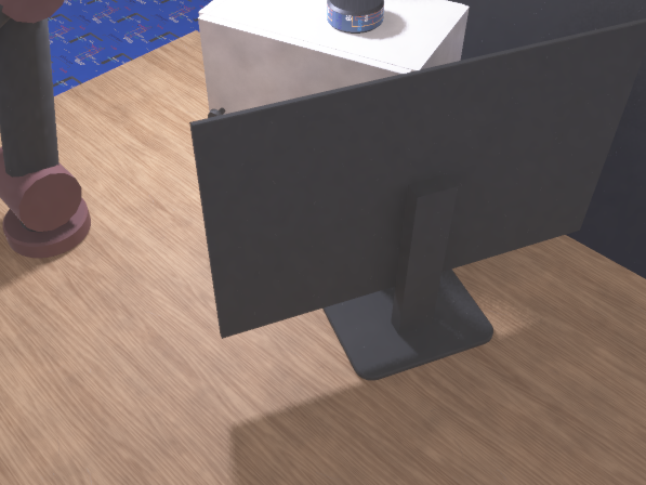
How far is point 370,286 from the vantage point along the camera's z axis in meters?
1.00

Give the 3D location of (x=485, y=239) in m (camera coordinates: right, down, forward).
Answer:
(0.229, -0.004, 1.025)

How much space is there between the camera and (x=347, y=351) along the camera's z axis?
1037 millimetres

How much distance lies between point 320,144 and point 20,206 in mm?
546

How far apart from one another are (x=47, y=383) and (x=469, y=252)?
2.049 ft

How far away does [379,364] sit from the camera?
1.02m

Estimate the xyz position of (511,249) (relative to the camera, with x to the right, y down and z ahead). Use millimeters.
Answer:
(275, 10, 1067)

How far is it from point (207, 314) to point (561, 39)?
0.62 meters

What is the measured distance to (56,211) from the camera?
1.13 metres

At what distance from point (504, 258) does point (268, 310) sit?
1.443 ft

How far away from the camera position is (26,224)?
43.35 inches

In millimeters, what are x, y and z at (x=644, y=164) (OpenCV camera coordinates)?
(621, -152, 1416)

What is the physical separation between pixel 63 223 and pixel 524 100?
0.74 m

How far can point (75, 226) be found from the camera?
46.11 inches

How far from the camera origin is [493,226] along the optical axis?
101.2 cm

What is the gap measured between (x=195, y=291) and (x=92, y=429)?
264 millimetres

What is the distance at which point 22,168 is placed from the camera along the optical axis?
1074 millimetres

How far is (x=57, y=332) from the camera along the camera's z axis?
3.487 ft
